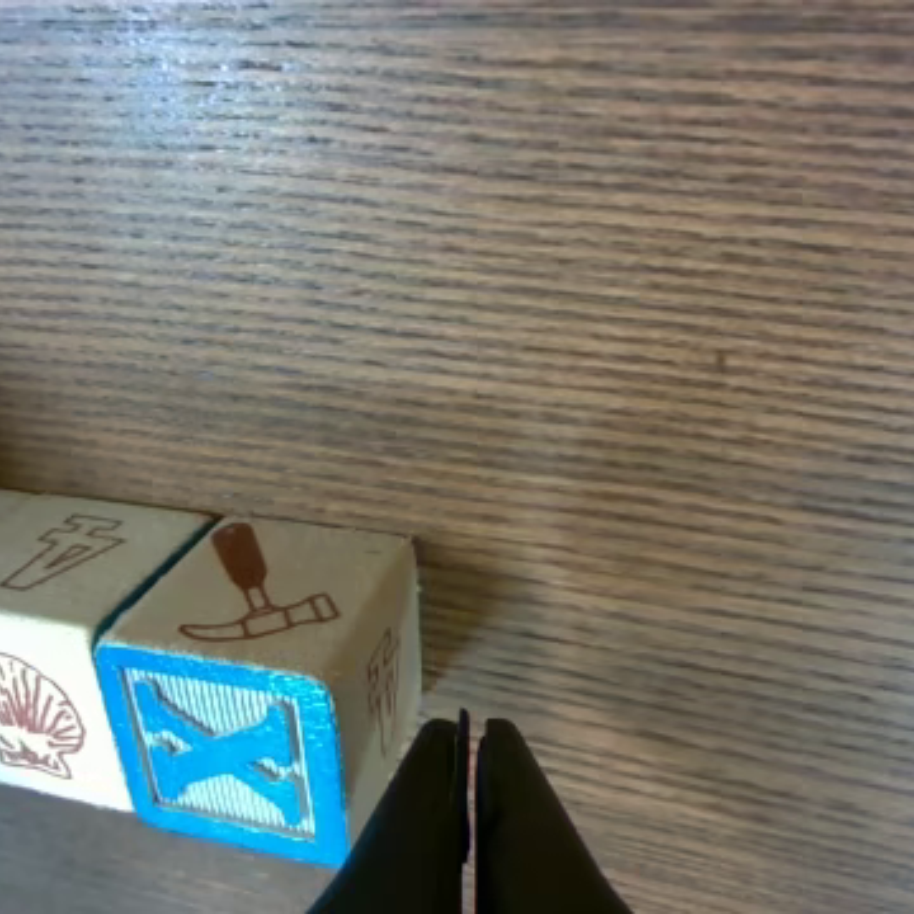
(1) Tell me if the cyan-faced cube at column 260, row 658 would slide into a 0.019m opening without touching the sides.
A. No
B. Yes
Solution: A.
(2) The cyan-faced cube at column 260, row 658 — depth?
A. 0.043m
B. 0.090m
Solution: B.
